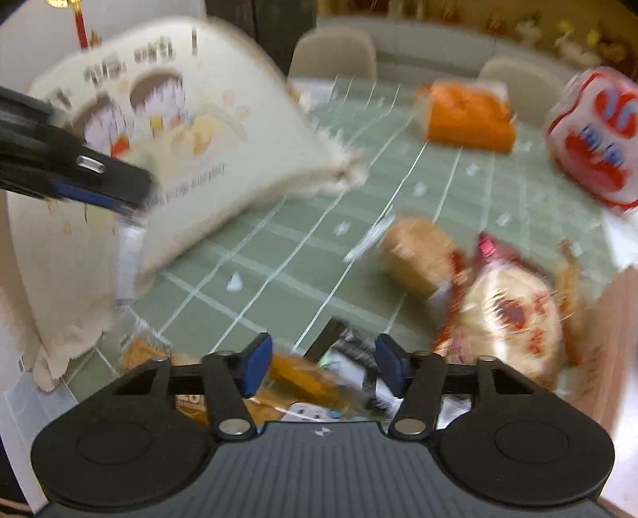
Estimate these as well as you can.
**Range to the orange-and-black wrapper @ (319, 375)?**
The distance between the lens and the orange-and-black wrapper @ (319, 375) is 16.2 cm.

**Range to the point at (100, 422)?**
The distance between the lens and the point at (100, 422) is 4.6 cm.

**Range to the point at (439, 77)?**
The distance between the lens and the point at (439, 77) is 99.6 cm.

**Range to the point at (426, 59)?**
The distance between the lens and the point at (426, 59) is 98.1 cm.

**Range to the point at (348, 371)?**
The distance between the lens and the point at (348, 371) is 17.8 cm.

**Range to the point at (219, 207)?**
The distance between the lens and the point at (219, 207) is 25.7 cm.

